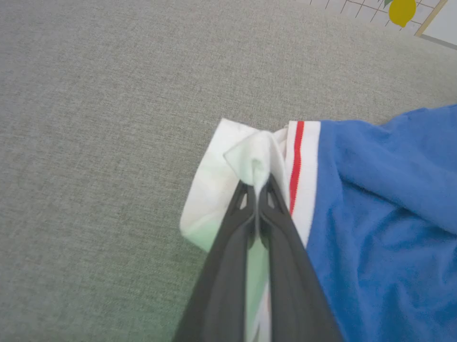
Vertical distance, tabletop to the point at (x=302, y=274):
6 centimetres
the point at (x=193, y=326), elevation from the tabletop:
7 centimetres
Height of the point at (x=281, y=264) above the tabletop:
6 centimetres
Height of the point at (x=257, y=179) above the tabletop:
5 centimetres
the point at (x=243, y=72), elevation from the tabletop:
0 centimetres
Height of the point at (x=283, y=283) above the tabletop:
6 centimetres
